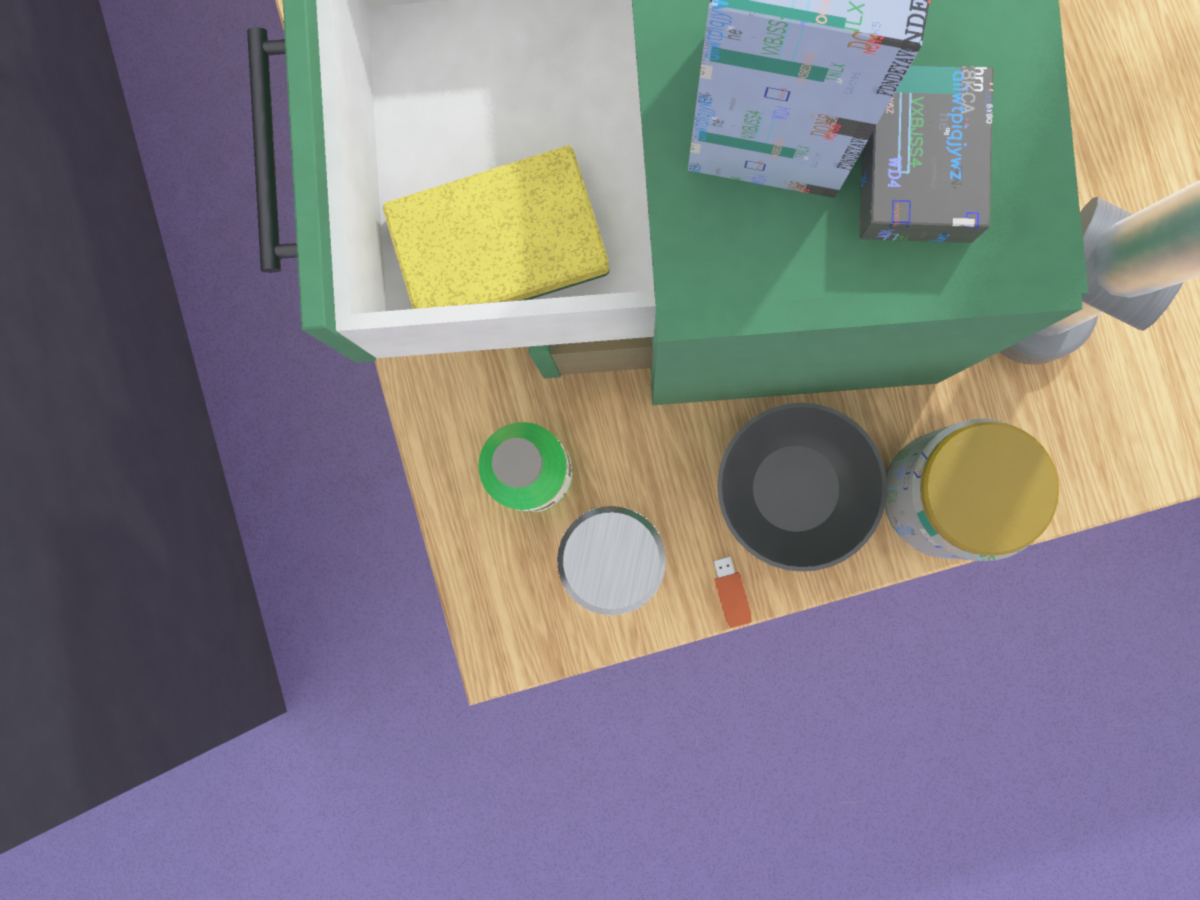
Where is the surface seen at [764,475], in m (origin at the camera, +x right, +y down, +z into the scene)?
(0.114, 0.018, 0.900)

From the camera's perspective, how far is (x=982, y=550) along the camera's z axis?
0.776 m

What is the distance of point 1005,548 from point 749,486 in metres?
0.188

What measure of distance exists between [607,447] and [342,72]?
331mm

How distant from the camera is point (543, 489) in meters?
0.813

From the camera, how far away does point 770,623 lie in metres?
1.630

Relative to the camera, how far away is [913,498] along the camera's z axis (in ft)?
2.621

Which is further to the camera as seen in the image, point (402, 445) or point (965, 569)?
point (965, 569)

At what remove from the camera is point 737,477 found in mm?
890

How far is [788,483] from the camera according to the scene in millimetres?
899

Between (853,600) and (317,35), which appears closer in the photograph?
(317,35)

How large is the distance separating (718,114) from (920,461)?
34.0 cm

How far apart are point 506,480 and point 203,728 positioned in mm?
714

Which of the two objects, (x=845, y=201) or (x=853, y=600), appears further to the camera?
(x=853, y=600)

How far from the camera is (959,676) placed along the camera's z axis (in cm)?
161.8

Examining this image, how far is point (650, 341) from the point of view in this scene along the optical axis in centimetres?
79.6

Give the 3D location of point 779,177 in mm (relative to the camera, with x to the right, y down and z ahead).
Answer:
(83, -126, 599)
